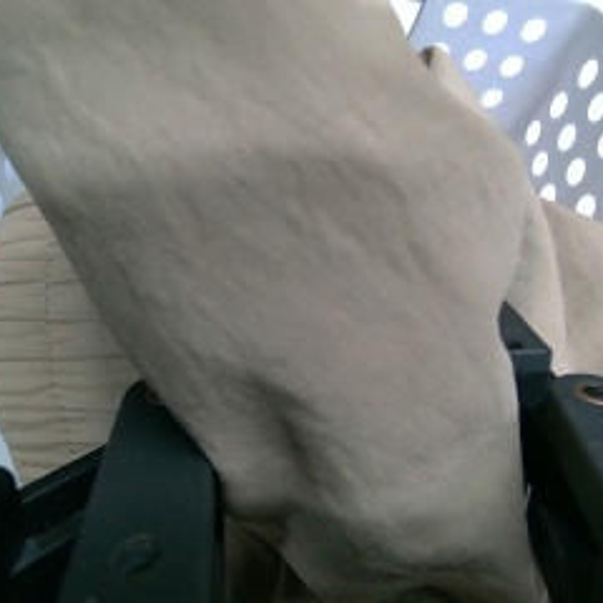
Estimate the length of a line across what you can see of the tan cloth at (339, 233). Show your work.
Real size: about 5.5 cm
Opposite edges: (131, 359), (501, 136)
Apparent size = sqrt((501 - 131)^2 + (359 - 136)^2) = 432 px
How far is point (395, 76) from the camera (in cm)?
6.3
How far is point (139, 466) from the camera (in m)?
0.07
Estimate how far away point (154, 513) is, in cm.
5.8
